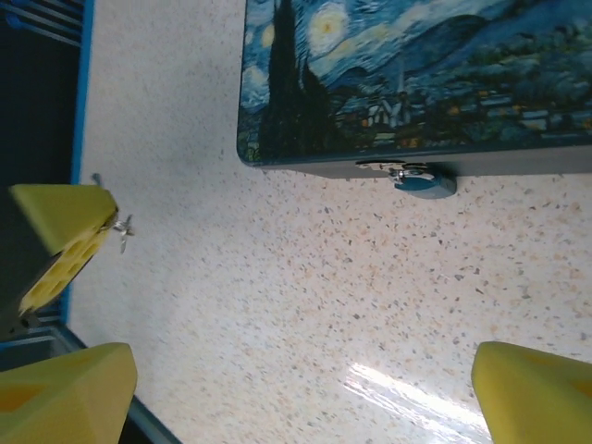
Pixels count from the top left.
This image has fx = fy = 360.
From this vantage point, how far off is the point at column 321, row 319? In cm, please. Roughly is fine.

25 centimeters

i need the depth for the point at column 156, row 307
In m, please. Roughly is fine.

0.41 meters

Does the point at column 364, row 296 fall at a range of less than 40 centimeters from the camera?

yes

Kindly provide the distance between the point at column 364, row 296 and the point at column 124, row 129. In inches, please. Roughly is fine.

16 inches

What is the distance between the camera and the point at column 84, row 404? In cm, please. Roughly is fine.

7 centimeters

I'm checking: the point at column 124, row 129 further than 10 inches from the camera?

yes

